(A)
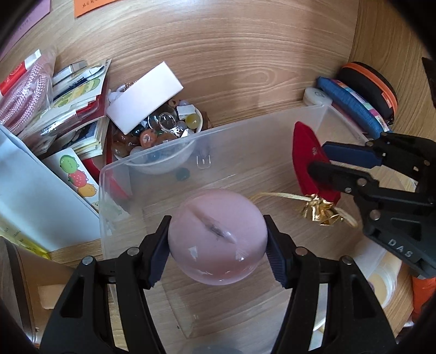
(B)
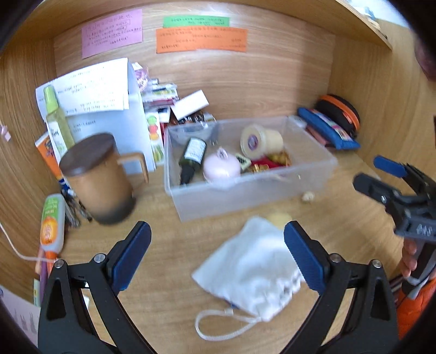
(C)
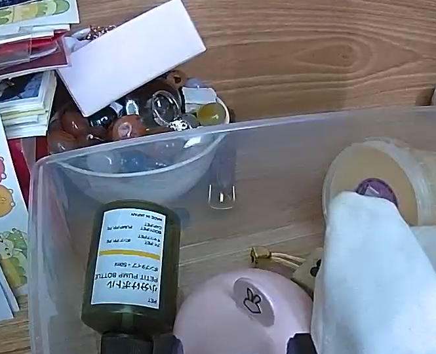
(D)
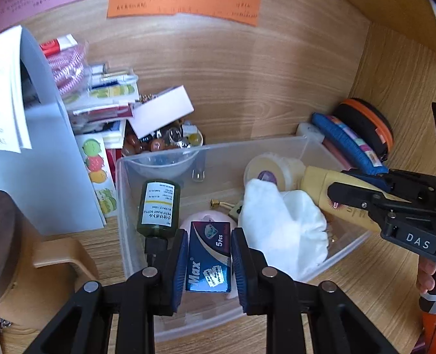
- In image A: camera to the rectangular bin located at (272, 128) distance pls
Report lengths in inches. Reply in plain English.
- 6.3 inches, roughly.
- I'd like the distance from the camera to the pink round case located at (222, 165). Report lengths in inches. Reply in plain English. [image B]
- The camera is 10.2 inches from the pink round case located at (222, 165).
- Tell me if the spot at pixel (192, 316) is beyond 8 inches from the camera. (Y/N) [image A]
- N.
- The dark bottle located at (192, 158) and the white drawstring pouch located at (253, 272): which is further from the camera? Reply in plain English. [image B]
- The dark bottle is further.
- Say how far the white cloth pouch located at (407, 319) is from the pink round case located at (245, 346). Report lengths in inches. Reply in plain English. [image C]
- My estimate is 2.3 inches.
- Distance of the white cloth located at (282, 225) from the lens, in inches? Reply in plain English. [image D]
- The camera is 5.8 inches from the white cloth located at (282, 225).
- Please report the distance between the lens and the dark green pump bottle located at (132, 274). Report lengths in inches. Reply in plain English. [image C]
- Estimated at 6.0 inches.
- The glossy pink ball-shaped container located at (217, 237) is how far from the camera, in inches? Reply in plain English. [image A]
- The glossy pink ball-shaped container located at (217, 237) sits about 3.2 inches away.
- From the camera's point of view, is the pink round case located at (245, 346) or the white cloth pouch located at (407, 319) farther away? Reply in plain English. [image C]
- The pink round case.
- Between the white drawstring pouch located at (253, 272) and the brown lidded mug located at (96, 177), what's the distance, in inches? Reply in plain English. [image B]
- 7.7 inches
